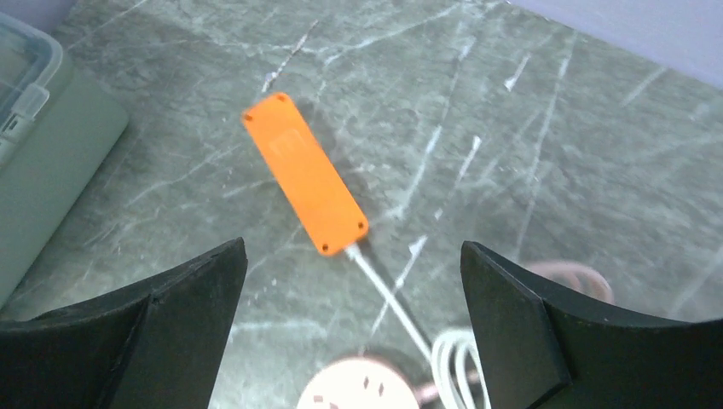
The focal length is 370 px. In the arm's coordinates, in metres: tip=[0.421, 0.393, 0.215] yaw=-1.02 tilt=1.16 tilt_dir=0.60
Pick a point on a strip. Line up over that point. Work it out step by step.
Strip: at (354, 256)
Spot straight below the gripper: (385, 283)
Error right in the picture: about -0.029 m
Error up in the picture: about 0.025 m
Picture right, in the arm's axes = (cos(yaw), sin(yaw)) = (cos(-1.02), sin(-1.02)) = (0.523, -0.852)
Picture up, in the arm's axes = (-sin(yaw), cos(yaw)) = (0.852, 0.523)
Move = error right * picture right + error up * picture up = -0.029 * (0.523, -0.852) + 0.025 * (0.852, 0.523) = (0.006, 0.038) m
Target = tip + move = (0.421, 0.393) + (0.006, 0.038) = (0.427, 0.431) m
Distance to move = sqrt(0.006^2 + 0.038^2) = 0.038 m
Lined up already (within 0.02 m)? 0.038 >= 0.02, so no
